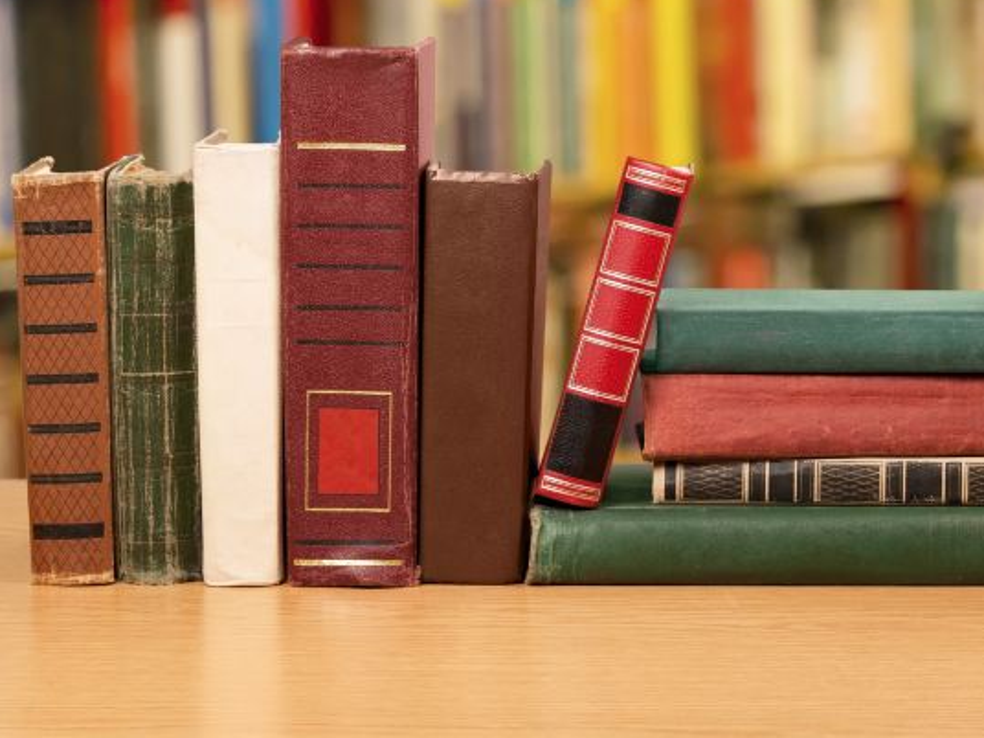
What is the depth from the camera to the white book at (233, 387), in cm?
197.5
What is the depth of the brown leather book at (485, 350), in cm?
197.6
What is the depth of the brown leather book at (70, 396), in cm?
198.0
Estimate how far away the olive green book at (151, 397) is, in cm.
198.1
